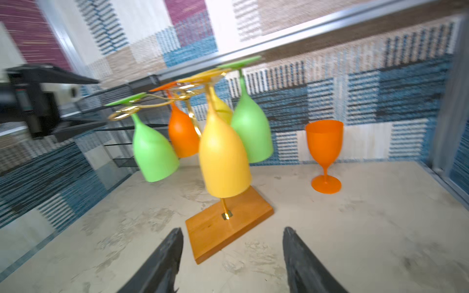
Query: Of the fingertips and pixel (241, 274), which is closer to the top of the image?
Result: the fingertips
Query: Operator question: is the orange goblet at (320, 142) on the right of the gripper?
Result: yes
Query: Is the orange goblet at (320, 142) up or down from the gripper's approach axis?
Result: down
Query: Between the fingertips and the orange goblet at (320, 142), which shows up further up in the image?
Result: the orange goblet at (320, 142)
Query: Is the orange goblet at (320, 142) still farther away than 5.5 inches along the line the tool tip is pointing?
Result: yes
